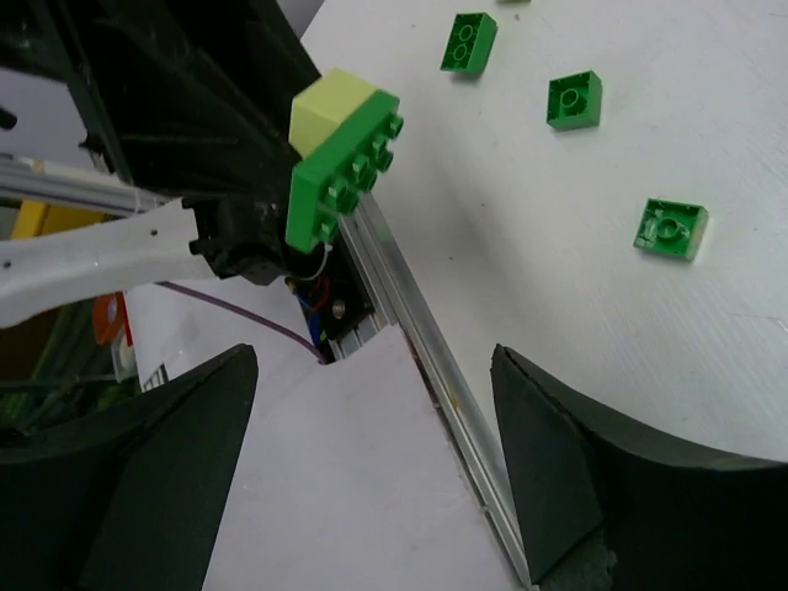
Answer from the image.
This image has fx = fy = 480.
Tell me which way, left or right, the TCP should go for the dark green lego near (472, 37).
A: right B: left
A
What's the spacing between the jaw tips and the long green lego near (340, 171)?
A: 0.115 m B: 0.059 m C: 0.438 m D: 0.225 m
B
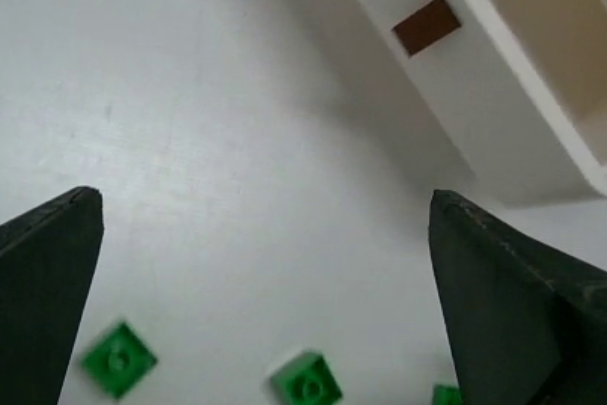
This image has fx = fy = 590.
Tell me which way, left or right, the TCP should go for the dark green lego near (119, 362).
A: right B: left
B
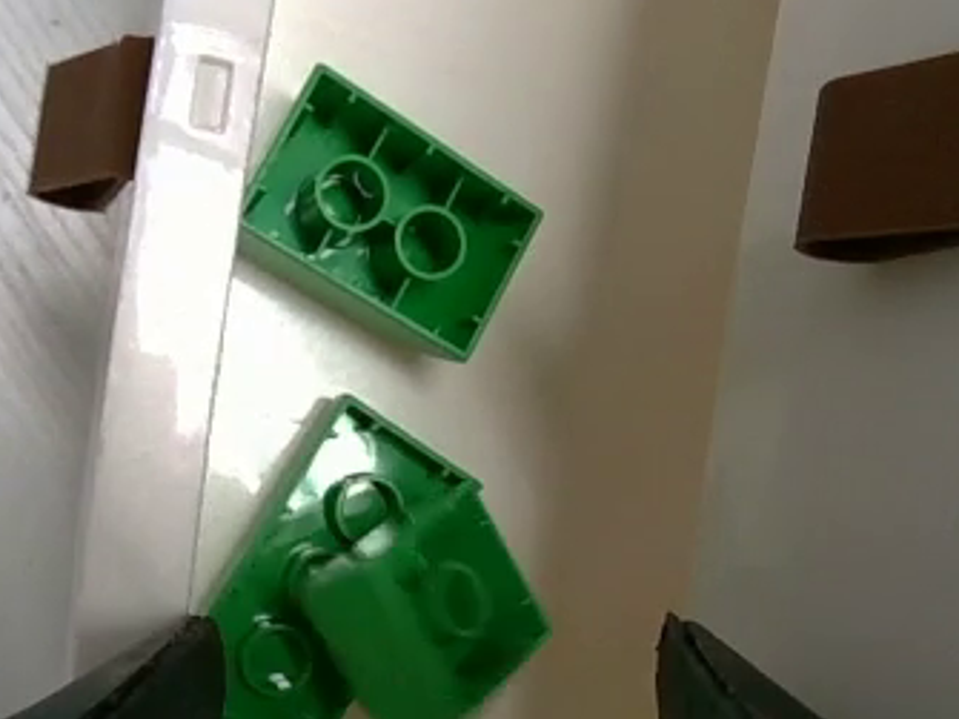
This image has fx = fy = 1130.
Tell me which way, left or right, the TCP should go for the green brick near (364, 213).
A: left B: right
A
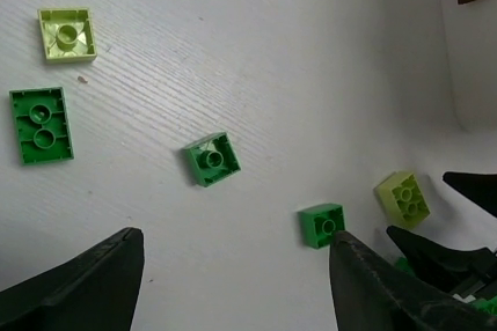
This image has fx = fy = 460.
Tell me which way, left or right, the TCP should go for the dark green lego near (39, 109).
A: left B: right
A
